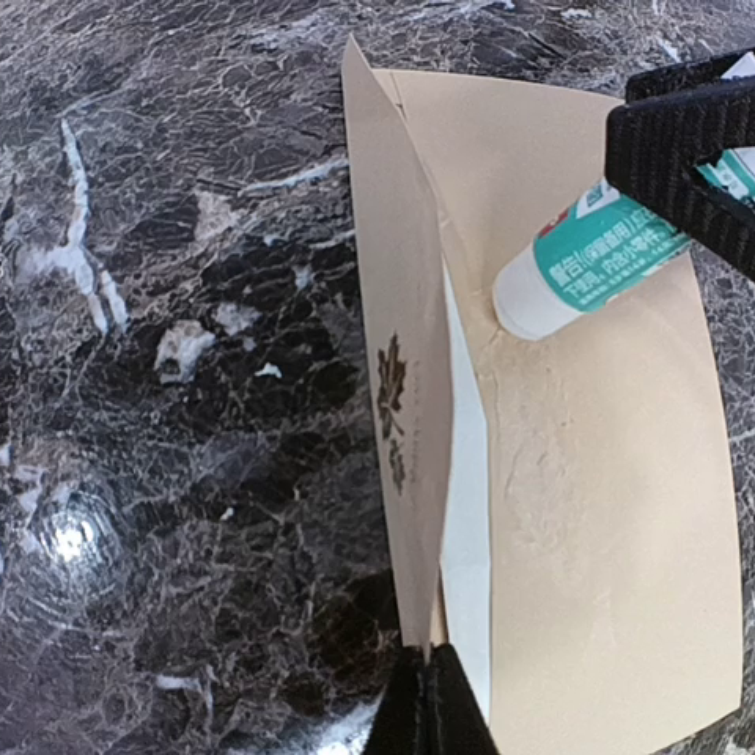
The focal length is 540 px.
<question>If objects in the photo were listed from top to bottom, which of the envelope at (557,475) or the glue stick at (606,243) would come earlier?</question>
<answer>the glue stick</answer>
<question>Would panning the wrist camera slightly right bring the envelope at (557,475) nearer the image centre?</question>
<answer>yes</answer>
